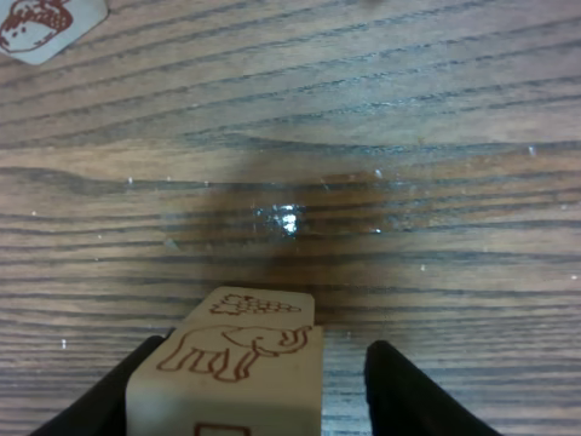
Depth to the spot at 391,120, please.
4.4 in
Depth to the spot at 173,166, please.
4.7 in
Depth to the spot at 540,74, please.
4.3 in
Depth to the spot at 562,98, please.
4.3 in
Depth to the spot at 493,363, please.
4.5 in
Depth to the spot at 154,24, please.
4.5 in
